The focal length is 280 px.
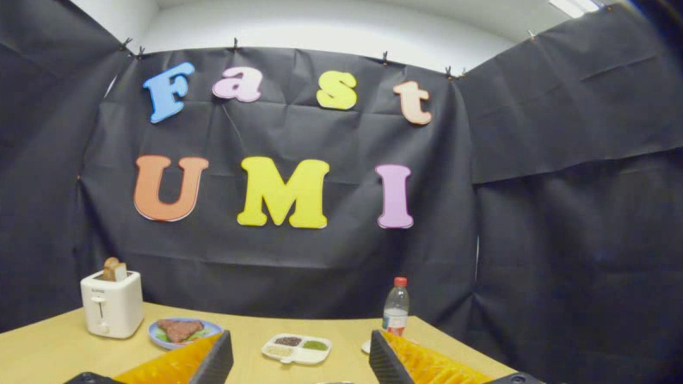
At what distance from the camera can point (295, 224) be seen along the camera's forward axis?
1043mm

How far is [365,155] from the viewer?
3.810 feet

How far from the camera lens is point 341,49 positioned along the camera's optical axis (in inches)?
51.13

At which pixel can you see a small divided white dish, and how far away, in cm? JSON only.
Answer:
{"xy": [297, 348], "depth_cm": 56.3}

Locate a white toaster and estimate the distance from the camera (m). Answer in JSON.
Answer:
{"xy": [112, 302], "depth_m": 0.406}

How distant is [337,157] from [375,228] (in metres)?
0.366

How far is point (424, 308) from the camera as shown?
3.525ft

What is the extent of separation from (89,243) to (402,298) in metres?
1.222

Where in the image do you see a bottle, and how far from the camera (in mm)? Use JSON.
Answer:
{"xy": [396, 306], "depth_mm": 595}

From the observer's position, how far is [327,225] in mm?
1068

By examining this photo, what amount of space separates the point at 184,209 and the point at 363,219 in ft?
2.329

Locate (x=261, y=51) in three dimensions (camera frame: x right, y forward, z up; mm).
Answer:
(-369, 1166, 812)

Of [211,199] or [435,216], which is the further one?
[435,216]

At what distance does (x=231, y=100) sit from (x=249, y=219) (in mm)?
608

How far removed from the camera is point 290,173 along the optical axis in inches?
42.61

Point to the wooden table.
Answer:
[54, 350]

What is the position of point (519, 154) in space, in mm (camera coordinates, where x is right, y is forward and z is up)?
(737, 957, 193)

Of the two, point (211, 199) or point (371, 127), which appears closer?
point (211, 199)

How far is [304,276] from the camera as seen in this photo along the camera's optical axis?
1.003 m

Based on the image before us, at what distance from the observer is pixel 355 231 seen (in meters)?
1.078

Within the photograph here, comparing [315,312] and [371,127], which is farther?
[371,127]
